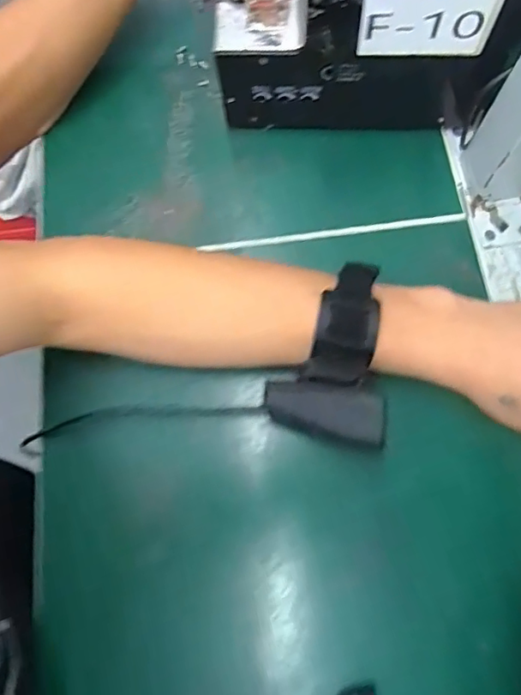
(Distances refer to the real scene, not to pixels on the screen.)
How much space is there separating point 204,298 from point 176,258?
2.8 centimetres

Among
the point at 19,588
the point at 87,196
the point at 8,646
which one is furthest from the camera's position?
the point at 87,196

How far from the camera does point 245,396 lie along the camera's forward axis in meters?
0.334

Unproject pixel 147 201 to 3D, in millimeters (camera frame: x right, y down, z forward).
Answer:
(-80, -105, 377)

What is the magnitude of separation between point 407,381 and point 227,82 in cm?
22.4

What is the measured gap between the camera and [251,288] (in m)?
0.311

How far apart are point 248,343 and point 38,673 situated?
207mm

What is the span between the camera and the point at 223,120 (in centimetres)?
38.8

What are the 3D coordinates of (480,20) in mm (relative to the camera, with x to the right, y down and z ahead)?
(123, -183, 278)

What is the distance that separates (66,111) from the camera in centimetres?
39.2

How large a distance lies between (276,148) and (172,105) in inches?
3.44

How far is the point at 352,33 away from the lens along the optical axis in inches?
11.47

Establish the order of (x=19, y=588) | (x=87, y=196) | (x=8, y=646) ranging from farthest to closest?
(x=87, y=196), (x=19, y=588), (x=8, y=646)

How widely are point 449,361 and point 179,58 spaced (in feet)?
1.001

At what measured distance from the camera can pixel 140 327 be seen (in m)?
0.306

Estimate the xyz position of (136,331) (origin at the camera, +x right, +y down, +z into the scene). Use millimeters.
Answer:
(-69, -11, 308)

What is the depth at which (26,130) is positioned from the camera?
38.6cm

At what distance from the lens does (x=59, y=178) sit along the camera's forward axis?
37.1 centimetres

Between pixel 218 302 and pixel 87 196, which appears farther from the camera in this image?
pixel 87 196

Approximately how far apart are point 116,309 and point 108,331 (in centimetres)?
1.5

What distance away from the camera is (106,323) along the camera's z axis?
302 mm

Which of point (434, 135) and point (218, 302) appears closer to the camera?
point (218, 302)
